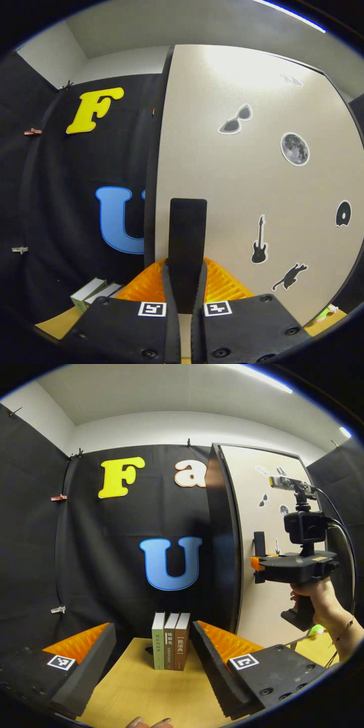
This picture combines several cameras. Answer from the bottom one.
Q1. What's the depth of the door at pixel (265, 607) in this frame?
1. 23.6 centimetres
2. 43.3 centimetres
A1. 2

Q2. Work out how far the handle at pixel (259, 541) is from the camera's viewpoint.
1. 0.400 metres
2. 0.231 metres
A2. 1

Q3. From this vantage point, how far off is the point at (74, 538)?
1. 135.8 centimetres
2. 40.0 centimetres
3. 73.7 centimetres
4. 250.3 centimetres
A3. 3

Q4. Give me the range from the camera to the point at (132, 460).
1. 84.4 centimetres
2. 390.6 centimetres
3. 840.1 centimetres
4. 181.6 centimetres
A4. 1

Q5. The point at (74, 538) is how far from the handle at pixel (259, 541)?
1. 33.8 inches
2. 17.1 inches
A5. 1

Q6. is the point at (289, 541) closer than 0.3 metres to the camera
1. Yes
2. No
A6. 2

